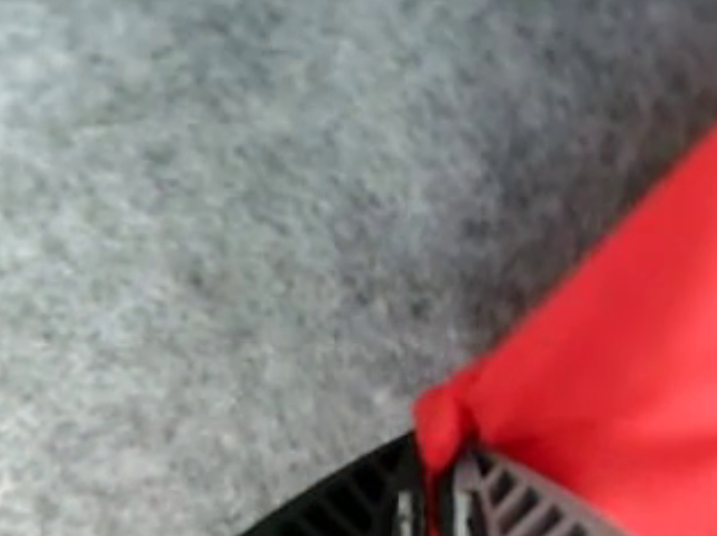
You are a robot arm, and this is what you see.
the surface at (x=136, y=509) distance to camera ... 0.131m
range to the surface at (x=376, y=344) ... 0.120m
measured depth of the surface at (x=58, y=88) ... 0.112m
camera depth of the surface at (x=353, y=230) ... 0.115m
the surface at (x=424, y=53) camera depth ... 0.108m
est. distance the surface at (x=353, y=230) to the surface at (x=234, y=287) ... 0.015m
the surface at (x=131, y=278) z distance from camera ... 0.119m
